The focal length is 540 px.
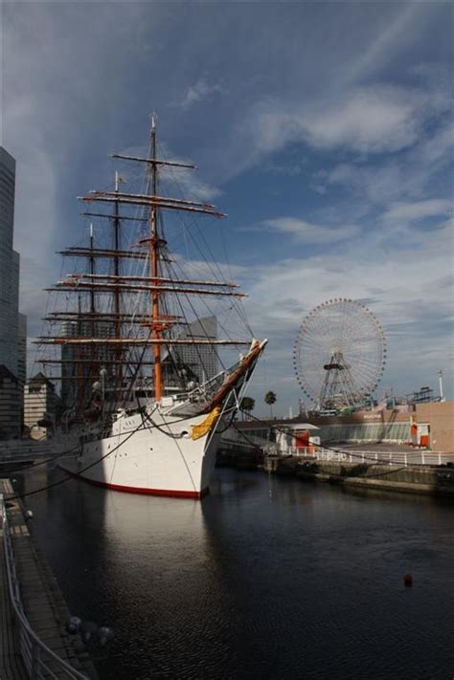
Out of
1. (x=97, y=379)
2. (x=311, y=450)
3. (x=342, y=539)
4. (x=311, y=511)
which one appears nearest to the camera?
(x=342, y=539)

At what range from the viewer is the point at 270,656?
12.3m

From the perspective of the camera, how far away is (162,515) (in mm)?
28250

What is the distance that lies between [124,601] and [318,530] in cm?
1156

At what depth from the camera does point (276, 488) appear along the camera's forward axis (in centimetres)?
4097

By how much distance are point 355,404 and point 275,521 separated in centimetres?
4632

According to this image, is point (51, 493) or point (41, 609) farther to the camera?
point (51, 493)

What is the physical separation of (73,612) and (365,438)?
53194 millimetres

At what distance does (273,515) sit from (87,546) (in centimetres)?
1070

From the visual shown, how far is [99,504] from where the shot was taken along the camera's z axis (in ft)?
110

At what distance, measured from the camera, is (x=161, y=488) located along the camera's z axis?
33562 mm

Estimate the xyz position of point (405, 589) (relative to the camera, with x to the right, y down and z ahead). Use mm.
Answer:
(5382, 7532, 16328)

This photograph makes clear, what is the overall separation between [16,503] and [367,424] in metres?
45.7

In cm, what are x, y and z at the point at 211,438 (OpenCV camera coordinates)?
(-95, 593, 3256)

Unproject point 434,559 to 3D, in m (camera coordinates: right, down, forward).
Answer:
(7.33, 7.79, 19.16)

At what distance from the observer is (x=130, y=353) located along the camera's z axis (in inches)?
2167

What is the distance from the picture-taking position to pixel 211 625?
14.1 meters

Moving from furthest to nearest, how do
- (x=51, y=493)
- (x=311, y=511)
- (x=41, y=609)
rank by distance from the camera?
(x=51, y=493)
(x=311, y=511)
(x=41, y=609)

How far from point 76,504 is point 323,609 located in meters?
23.7

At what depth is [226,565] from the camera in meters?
19.5

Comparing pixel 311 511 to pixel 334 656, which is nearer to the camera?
pixel 334 656

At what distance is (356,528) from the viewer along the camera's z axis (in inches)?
973

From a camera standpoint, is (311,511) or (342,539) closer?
(342,539)
